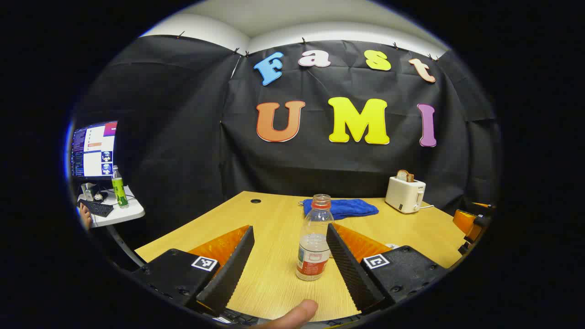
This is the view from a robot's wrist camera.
Going by depth from the camera, is point (398,196) the nearer one relative to point (265,149)?
yes
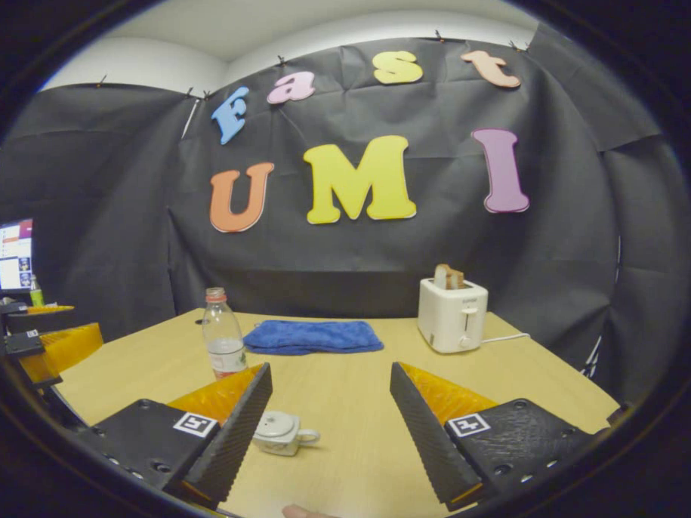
Going by depth from the camera, is point (380,138) the nearer one relative to point (124,345)?
no
